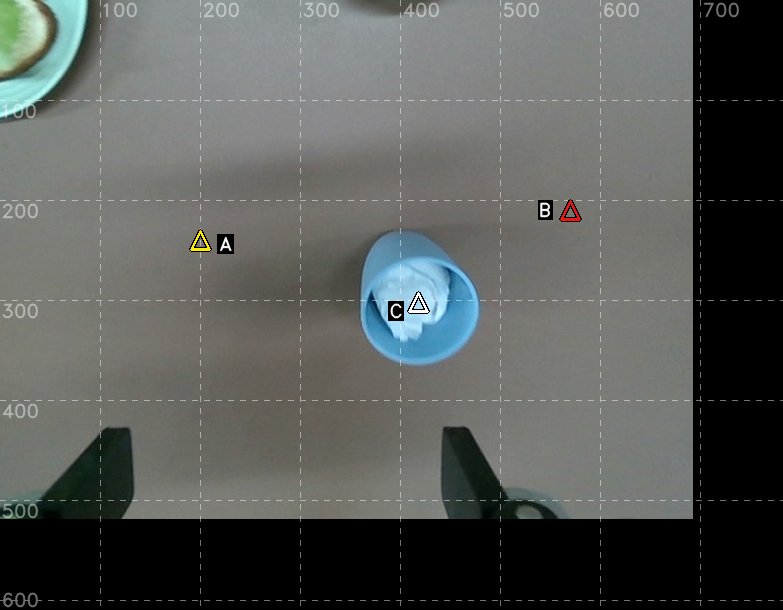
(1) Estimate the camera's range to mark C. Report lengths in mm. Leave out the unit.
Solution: 399
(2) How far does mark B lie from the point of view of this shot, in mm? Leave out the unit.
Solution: 449
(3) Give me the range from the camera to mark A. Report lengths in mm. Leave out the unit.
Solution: 439
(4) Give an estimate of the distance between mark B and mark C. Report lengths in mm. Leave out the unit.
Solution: 161
